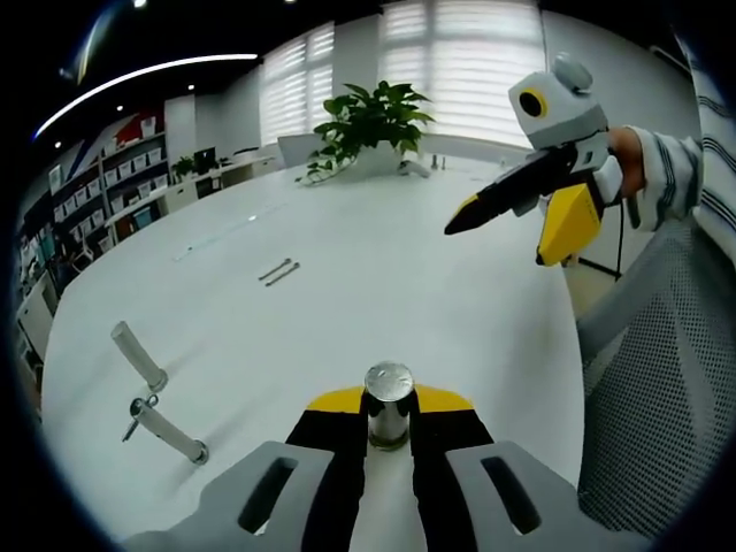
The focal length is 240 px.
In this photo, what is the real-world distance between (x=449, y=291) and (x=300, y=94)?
3638 mm

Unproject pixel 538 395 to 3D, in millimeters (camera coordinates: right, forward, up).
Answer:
(116, 141, -85)

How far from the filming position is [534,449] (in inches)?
4.22

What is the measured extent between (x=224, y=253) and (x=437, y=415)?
38.0 centimetres

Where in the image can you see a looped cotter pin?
[132, 427]

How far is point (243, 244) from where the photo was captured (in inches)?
13.77

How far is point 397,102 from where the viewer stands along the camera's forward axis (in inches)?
27.03

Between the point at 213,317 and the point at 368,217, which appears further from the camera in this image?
the point at 368,217

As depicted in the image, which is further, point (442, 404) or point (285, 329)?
point (285, 329)

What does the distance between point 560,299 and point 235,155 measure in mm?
3847

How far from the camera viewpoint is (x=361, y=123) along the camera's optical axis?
685mm

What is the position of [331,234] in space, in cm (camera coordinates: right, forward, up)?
(-8.3, 37.2, 7.5)

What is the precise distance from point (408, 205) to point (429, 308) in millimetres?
332

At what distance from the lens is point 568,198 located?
86 mm

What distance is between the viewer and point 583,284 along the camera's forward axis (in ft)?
5.206

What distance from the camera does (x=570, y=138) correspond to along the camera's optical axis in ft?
0.404

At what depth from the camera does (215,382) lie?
14.7 centimetres
